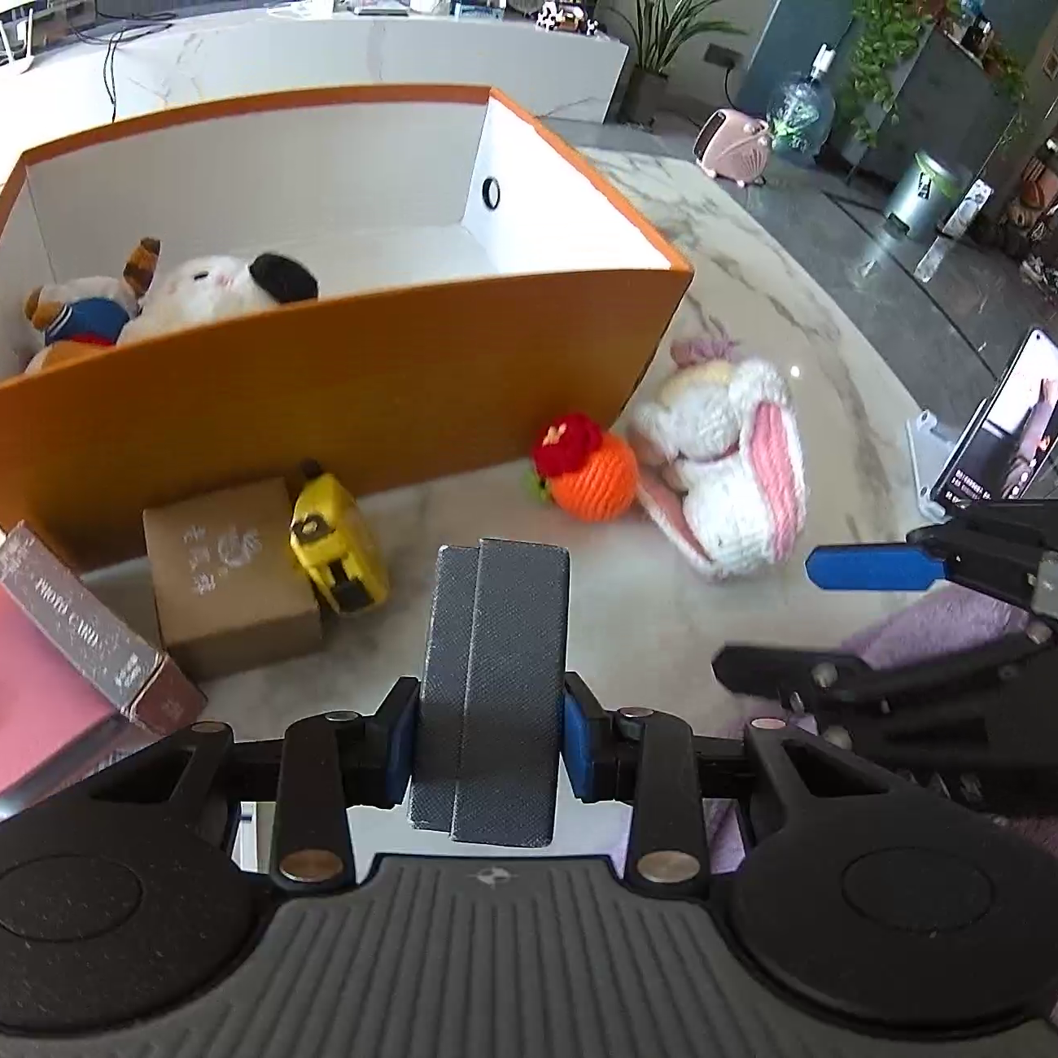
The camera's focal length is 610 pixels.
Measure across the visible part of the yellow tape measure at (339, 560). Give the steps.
Real size ≈ 5.3 cm
Opposite edges: (303, 485), (364, 610)
Apparent size = sqrt((364 - 303)^2 + (610 - 485)^2) = 139 px
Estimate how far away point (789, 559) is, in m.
0.313
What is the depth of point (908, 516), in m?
0.359
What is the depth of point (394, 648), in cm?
24.6
